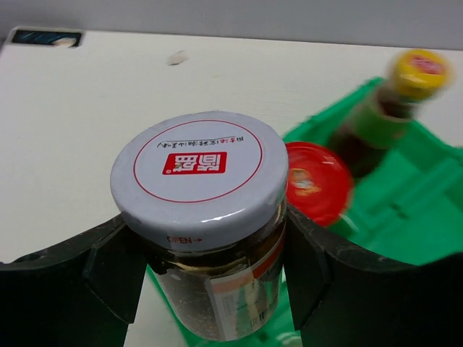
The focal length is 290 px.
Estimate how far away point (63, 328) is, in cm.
6.9
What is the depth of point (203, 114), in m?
0.12
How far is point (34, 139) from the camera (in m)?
0.36
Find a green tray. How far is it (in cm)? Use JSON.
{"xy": [404, 216], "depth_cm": 24.8}
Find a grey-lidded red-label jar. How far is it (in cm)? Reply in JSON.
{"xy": [198, 182], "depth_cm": 9.3}
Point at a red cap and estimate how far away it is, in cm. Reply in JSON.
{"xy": [320, 181], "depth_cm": 19.5}
